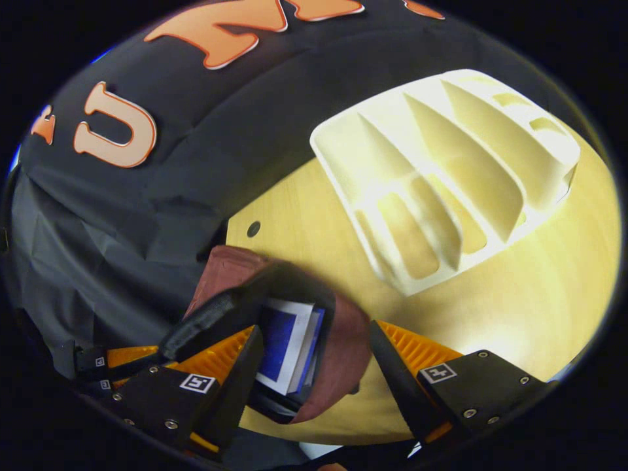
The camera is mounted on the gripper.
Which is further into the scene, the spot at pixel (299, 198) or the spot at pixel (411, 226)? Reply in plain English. Between the spot at pixel (299, 198) and the spot at pixel (411, 226), the more distant from the lens is the spot at pixel (299, 198).
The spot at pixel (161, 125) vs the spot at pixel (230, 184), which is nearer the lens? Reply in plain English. Of the spot at pixel (230, 184) and the spot at pixel (161, 125), the one nearer the lens is the spot at pixel (161, 125).
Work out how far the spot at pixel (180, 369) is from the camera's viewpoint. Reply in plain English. Seen from the camera, the spot at pixel (180, 369) lies at a depth of 7.2 cm.
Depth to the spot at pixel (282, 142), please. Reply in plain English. The estimated depth of the spot at pixel (282, 142) from the camera is 47.8 cm.
